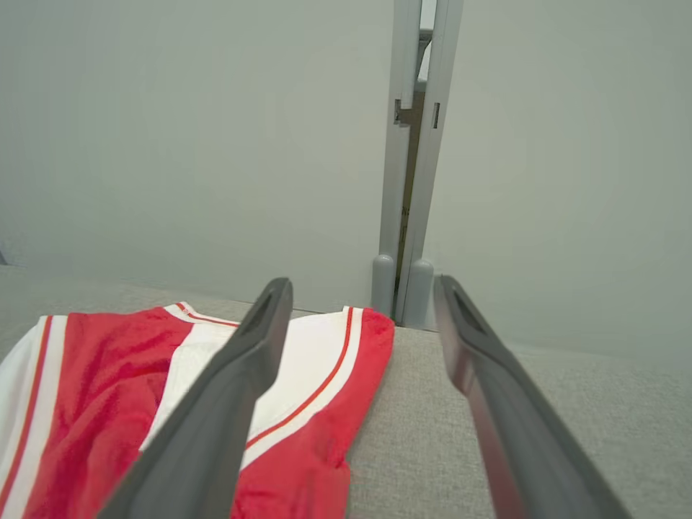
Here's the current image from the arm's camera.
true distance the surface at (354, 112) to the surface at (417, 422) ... 44.5 centimetres
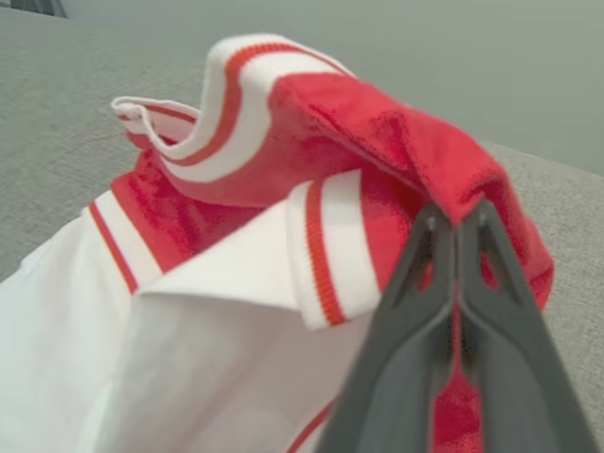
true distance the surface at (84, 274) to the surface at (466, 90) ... 55.0 centimetres
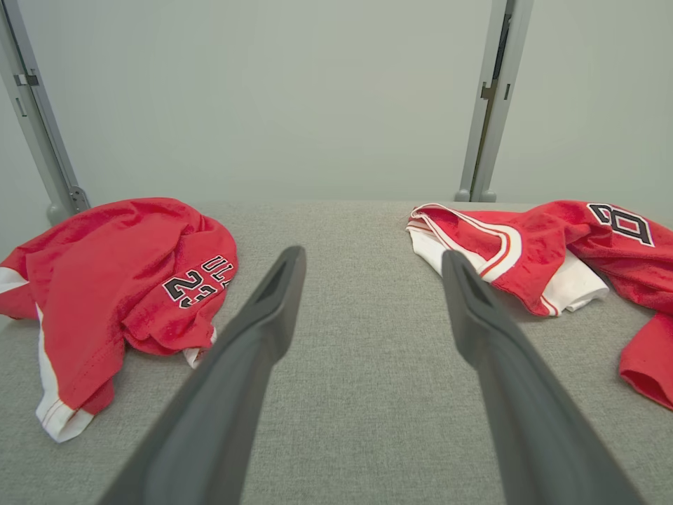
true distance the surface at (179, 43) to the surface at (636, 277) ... 85.3 centimetres
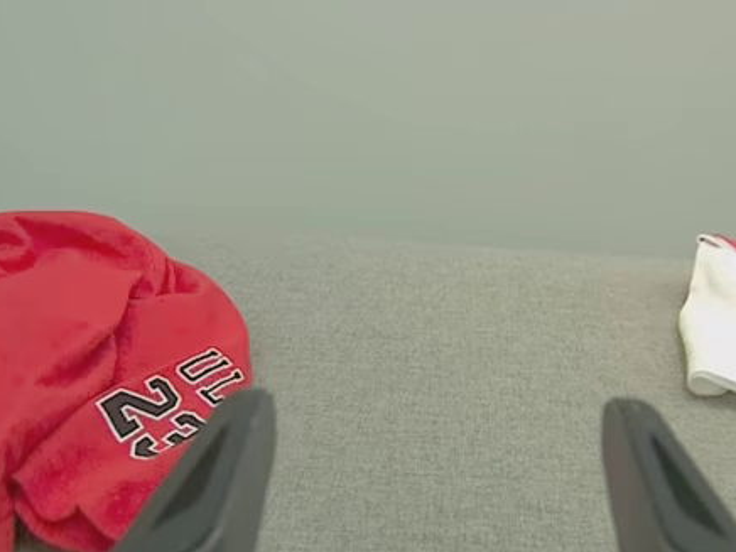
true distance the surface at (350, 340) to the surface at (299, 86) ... 50.2 centimetres
